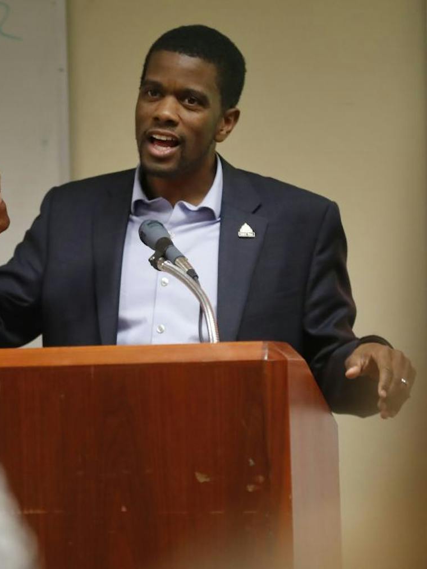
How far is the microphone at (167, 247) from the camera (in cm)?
519.4
